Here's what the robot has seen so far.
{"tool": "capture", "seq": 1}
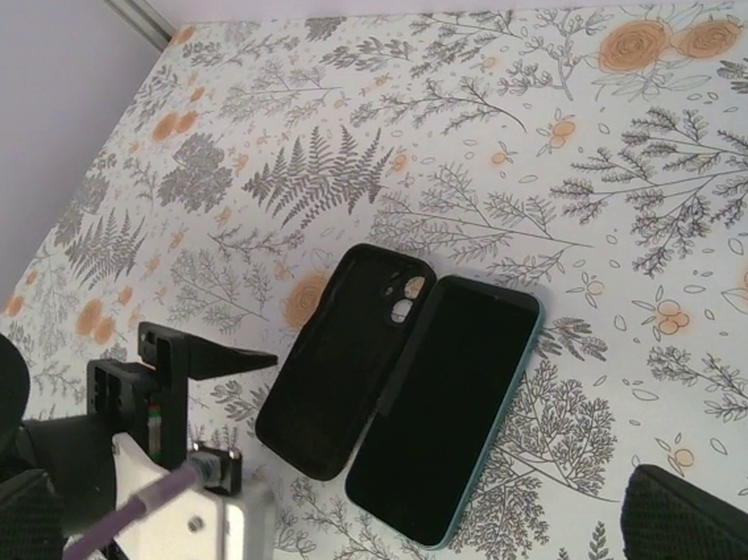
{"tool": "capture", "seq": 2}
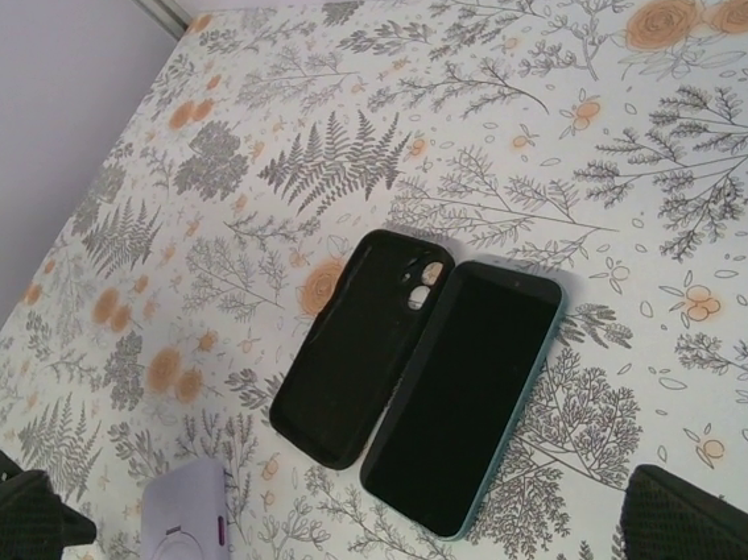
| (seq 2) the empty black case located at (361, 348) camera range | 36 centimeters |
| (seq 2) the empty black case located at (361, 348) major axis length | 15 centimeters |
